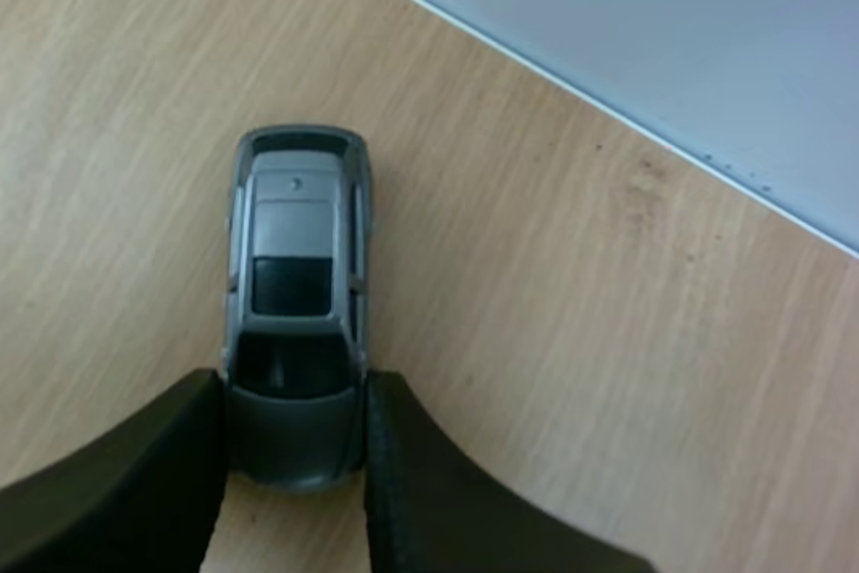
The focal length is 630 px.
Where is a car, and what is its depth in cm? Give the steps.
Pixel: (294, 355)
Edges: (289, 489), (305, 127)
Apparent size = √((305 − 289)² + (489 − 127)²) = 362 px
True size ≈ 6.2 cm
Distance from the camera = focal length × true size / apparent size = 630 × 6.2 / 362 = 10.8 cm
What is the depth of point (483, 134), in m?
0.127
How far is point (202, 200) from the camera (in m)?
0.123
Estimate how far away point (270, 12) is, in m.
0.130
